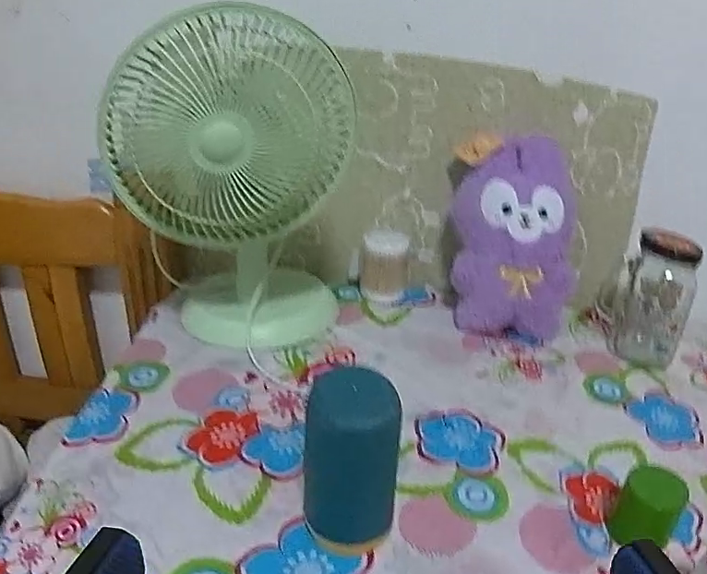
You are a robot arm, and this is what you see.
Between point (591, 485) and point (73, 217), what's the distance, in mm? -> approx 638 millimeters
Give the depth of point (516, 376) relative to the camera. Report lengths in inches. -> Estimated at 20.9 inches.
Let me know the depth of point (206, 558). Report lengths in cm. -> 31.8 centimeters or so.
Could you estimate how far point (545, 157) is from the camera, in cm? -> Around 59.7 centimeters.
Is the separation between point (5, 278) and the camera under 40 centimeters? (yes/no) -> No.
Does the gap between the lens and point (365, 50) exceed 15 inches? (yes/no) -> Yes.
